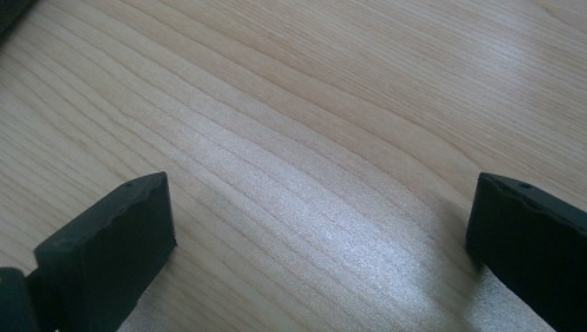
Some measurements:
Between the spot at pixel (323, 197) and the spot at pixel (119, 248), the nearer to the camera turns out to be the spot at pixel (119, 248).
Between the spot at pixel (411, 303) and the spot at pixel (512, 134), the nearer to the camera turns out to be the spot at pixel (411, 303).
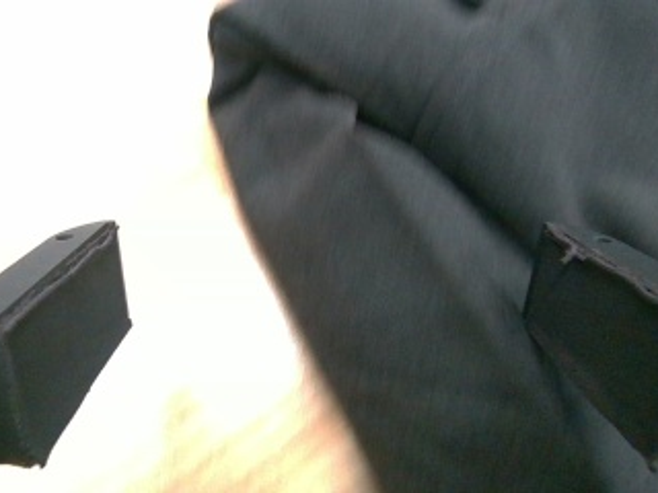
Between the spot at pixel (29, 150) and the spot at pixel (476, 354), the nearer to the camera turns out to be the spot at pixel (476, 354).
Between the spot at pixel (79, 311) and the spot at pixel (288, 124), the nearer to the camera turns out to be the spot at pixel (79, 311).
